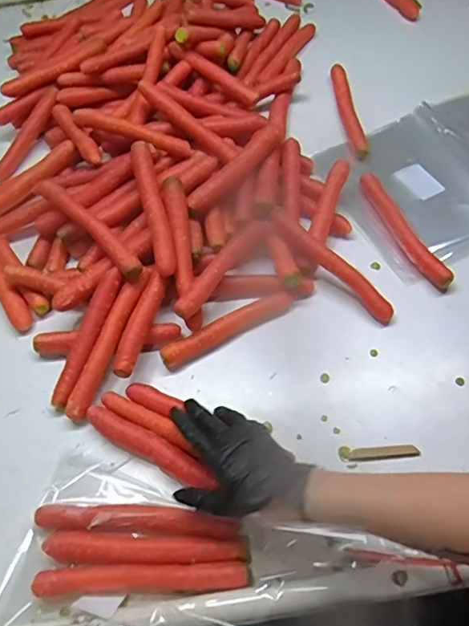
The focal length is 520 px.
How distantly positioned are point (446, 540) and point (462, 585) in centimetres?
12.5

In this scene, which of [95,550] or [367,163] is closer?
[95,550]

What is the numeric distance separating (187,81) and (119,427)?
596mm

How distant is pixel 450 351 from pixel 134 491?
387 millimetres

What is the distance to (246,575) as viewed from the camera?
0.479 meters

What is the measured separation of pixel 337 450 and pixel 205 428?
0.146 metres

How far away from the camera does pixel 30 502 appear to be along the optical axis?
0.549 m

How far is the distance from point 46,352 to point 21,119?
446 mm

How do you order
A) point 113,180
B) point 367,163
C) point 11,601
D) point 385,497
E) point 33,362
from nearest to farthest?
point 385,497, point 11,601, point 33,362, point 113,180, point 367,163

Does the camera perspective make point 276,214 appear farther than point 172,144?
No

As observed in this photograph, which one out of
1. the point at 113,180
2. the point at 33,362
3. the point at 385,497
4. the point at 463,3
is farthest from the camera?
the point at 463,3

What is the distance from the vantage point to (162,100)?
2.373ft

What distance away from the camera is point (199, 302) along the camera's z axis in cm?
60.1

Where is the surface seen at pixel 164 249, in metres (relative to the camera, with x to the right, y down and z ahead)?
(-0.084, -0.077, 0.623)

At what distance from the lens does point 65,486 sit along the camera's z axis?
0.541m

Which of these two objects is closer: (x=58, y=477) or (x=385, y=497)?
(x=385, y=497)

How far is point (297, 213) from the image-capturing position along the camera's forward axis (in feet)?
2.262

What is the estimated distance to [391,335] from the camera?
613 millimetres

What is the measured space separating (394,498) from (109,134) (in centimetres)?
63.1

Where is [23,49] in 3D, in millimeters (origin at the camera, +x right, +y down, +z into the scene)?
(-394, -492, 971)

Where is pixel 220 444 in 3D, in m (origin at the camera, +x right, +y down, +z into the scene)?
(-0.014, 0.124, 0.487)

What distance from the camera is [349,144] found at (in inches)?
31.24

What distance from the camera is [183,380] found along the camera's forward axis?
23.88 inches
